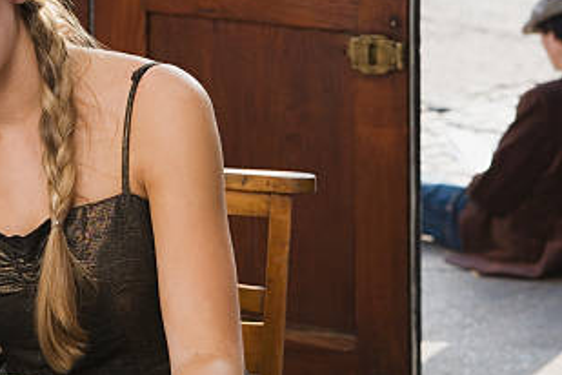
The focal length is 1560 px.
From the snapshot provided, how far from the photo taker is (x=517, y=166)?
5.38 meters

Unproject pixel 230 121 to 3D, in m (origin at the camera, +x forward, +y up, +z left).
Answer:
(3.68, 0.16, 0.12)

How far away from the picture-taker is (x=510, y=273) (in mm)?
5442

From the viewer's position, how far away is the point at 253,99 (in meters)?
3.64

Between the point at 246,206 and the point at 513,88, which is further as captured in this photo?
the point at 513,88

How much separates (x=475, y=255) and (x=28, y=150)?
3.66 meters

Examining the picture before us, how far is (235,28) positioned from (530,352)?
1662mm

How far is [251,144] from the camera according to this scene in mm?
3664

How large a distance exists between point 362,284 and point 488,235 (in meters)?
2.08

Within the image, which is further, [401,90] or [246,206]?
[401,90]

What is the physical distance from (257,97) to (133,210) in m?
1.58

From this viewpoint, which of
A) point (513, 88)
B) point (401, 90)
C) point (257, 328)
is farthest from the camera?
point (513, 88)

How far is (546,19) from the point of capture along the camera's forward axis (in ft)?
17.8

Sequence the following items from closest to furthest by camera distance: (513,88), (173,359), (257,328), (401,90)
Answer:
(173,359), (257,328), (401,90), (513,88)

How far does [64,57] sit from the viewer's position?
6.97 ft

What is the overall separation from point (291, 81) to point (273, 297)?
1.34 metres

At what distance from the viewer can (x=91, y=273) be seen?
2087 millimetres

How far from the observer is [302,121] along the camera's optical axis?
3589mm

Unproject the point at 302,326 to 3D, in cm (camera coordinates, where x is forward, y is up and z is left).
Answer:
(371, -33, -5)

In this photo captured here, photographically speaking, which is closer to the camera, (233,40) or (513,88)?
(233,40)

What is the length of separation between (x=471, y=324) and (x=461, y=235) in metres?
0.71

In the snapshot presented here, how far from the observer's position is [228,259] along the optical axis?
1.97m

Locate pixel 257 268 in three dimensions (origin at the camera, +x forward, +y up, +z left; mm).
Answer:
(3716, -192, 56)
